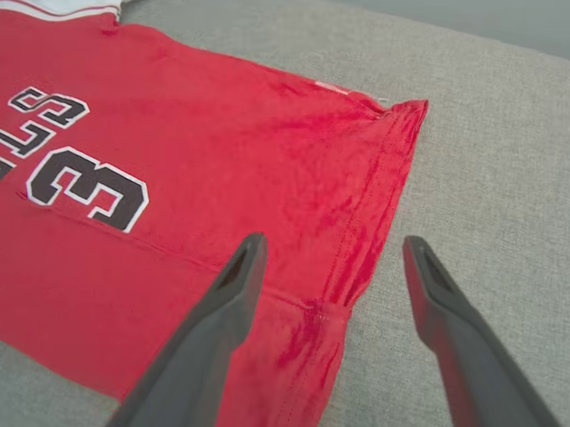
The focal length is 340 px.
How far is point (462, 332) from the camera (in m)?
0.074
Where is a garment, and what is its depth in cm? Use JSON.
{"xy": [224, 157], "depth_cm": 23.6}
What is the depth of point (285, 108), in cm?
25.3
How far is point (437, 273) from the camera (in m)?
0.090
